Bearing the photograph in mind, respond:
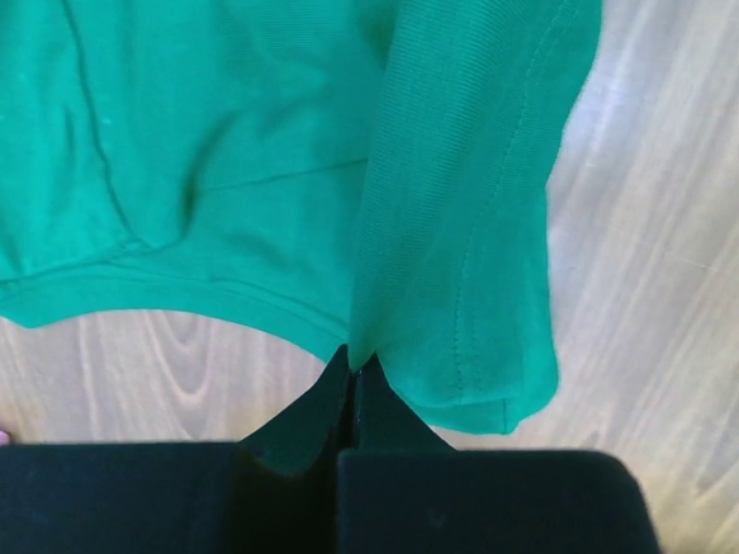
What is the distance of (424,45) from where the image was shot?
12.4cm

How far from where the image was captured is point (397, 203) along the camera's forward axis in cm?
14.3

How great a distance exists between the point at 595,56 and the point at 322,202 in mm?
109

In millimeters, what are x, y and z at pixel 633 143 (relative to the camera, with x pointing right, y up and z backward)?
(97, 49, -181)

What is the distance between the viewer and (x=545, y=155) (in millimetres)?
175

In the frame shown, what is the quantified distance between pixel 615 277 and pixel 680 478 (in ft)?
0.464

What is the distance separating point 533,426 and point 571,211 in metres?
0.120

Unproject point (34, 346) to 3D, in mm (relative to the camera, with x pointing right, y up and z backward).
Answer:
(-172, -36, -254)

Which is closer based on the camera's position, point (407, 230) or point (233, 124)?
point (407, 230)

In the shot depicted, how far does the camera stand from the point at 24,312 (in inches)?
9.32

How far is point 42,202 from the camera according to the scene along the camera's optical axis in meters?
0.208

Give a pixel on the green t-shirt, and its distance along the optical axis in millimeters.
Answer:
[222, 136], 192 millimeters

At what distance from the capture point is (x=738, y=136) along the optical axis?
0.579 feet

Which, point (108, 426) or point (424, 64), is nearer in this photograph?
point (424, 64)

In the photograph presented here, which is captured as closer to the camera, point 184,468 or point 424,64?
point 184,468

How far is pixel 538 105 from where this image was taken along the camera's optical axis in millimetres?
163

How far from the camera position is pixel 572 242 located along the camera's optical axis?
202 mm

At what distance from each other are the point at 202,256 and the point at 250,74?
0.080 metres
